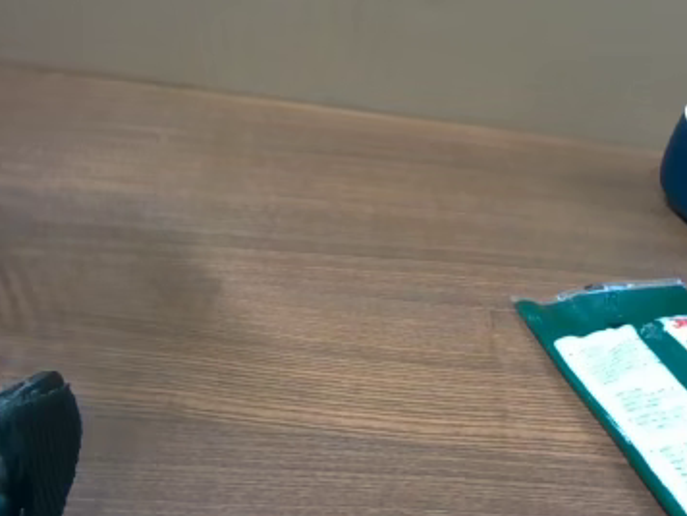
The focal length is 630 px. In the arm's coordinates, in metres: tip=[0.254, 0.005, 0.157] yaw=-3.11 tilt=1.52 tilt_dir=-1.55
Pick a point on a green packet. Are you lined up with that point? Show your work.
Green packet: pixel (655, 385)
Where the gripper would land if it went straight down: below the image
Gap right in the image: about 0.160 m
Gap up in the image: about 0.171 m
Image right, in the arm's axes = (cos(yaw), sin(yaw)) = (cos(-3.11), sin(-3.11)) = (-1.000, -0.032)
Image up, in the arm's axes = (-sin(yaw), cos(yaw)) = (0.032, -1.000)
Move = gap right * image right + gap up * image up = 0.160 * (-1.000, -0.032) + 0.171 * (0.032, -1.000) = (-0.155, -0.176) m
New position = tip + move = (0.254, 0.005) + (-0.155, -0.176) = (0.099, -0.171) m
Distance to move = sqrt((-0.155)^2 + (-0.176)^2) = 0.235 m
Lined up (within 0.02 m)? 0.235 >= 0.02, so no
